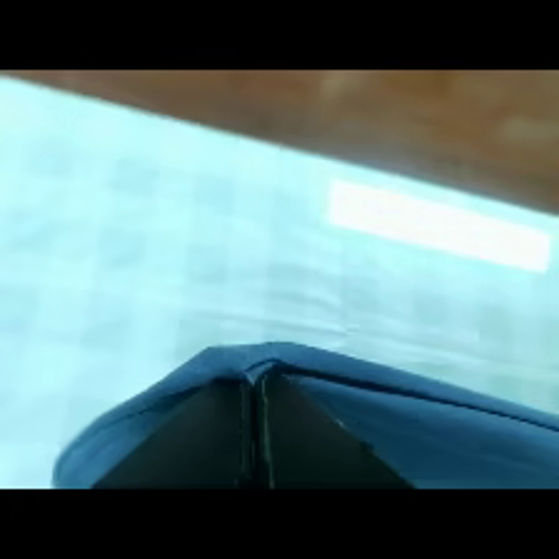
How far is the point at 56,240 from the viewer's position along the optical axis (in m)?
0.509

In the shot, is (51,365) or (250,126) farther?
(250,126)

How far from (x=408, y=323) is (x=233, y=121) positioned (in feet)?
0.872

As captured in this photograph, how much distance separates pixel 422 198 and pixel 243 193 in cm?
20.3

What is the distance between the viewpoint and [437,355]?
0.577m

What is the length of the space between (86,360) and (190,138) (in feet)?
0.798

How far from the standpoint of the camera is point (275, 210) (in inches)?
23.05

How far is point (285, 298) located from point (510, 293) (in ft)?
0.832

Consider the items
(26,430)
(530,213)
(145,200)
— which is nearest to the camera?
(26,430)

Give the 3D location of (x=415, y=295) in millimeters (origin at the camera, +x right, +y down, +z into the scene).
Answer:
(154, 6, 596)

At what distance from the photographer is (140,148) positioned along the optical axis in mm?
567

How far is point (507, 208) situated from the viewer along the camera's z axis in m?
0.679

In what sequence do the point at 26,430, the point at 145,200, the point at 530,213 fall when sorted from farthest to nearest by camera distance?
the point at 530,213 → the point at 145,200 → the point at 26,430

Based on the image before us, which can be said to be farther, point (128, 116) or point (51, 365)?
point (128, 116)

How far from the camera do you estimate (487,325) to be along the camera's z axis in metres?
0.608

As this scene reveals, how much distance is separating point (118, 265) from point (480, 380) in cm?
35.8

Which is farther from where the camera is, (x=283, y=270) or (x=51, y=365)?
(x=283, y=270)

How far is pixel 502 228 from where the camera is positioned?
2.181ft

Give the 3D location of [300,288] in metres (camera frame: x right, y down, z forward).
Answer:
(0.038, -0.001, 0.560)

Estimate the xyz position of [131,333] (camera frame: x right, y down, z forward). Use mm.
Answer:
(-107, 36, 497)

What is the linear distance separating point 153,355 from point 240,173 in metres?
0.206

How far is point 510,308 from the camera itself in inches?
24.61

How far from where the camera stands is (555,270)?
66.2cm
